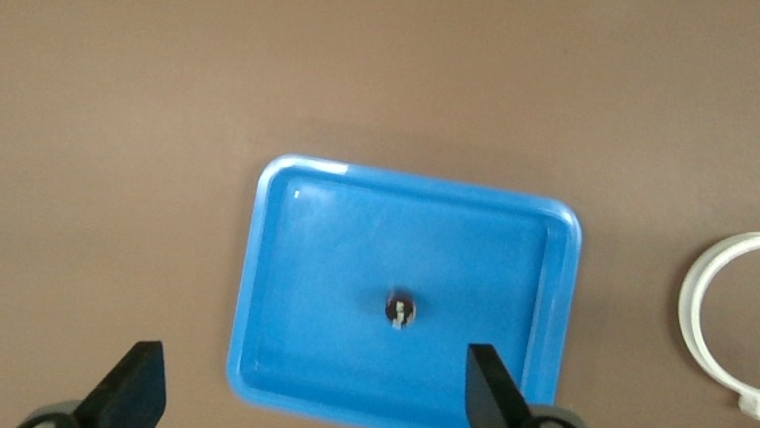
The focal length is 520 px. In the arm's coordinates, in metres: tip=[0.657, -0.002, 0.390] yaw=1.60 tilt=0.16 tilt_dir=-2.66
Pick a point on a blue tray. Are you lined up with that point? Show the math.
Blue tray: pixel (344, 236)
Where the gripper would land: (364, 253)
Offset right in the image ≈ -0.020 m
Offset up in the image ≈ 0.019 m
Image right, in the arm's axes = (cos(yaw), sin(yaw)) = (cos(1.60), sin(1.60)) = (-0.029, 1.000)
Image up, in the arm's axes = (-sin(yaw), cos(yaw)) = (-1.000, -0.029)
Move = offset right · image right + offset up · image up = -0.020 · (-0.029, 1.000) + 0.019 · (-1.000, -0.029) = (-0.018, -0.021) m
Target = tip + move = (0.657, -0.002) + (-0.018, -0.021) = (0.639, -0.023) m
Length of the move = √((-0.018)² + (-0.021)²) = 0.028 m
Lined up (within 0.02 m)? 0.028 ≥ 0.02, so no
